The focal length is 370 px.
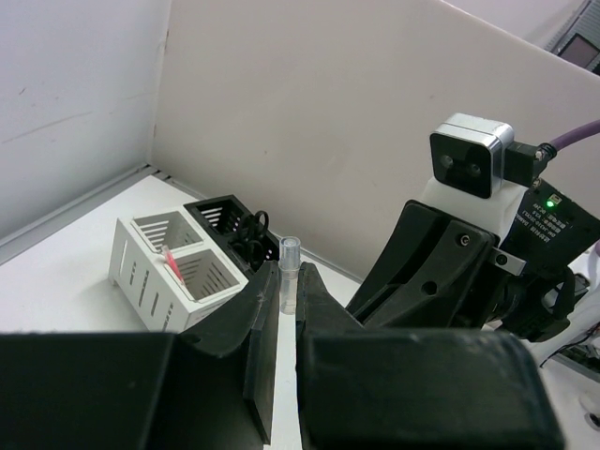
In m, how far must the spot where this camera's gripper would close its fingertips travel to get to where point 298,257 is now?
0.014

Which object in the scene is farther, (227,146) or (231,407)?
(227,146)

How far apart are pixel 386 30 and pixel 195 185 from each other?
1.808 ft

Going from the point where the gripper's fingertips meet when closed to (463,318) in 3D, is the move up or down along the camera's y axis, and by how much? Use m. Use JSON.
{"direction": "down", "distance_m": 0.034}

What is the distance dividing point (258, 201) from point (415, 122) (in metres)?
0.398

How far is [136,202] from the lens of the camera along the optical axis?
2.426 ft

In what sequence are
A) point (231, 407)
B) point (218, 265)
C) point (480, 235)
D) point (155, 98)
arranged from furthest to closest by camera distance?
point (155, 98), point (218, 265), point (480, 235), point (231, 407)

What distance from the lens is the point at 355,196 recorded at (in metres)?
0.820

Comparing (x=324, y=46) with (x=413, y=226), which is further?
(x=324, y=46)

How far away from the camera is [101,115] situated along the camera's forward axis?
0.680m

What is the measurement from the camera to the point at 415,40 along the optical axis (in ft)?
2.089

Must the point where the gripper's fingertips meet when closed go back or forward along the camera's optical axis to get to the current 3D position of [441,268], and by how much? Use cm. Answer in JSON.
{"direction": "forward", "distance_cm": 4.5}

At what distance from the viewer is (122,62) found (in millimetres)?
664

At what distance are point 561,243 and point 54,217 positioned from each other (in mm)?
737

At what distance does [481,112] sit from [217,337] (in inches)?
28.59

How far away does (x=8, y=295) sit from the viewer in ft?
1.623

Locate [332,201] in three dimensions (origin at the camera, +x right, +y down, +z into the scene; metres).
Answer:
(0.068, -0.065, 0.839)

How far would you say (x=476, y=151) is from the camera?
19.2 cm

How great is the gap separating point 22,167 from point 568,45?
1951 millimetres

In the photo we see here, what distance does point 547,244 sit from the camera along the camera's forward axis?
0.245m

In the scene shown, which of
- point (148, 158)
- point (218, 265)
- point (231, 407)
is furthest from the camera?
point (148, 158)

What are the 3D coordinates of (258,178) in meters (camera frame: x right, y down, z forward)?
(-0.103, -0.120, 0.859)

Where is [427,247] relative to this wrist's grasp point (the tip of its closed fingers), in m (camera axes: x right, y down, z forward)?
(0.078, -0.006, 0.061)

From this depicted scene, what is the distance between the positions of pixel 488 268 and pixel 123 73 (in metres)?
0.720

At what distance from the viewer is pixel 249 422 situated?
0.243 ft

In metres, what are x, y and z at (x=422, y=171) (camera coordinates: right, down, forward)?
(0.247, -0.121, 0.754)

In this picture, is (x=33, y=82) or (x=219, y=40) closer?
(x=33, y=82)
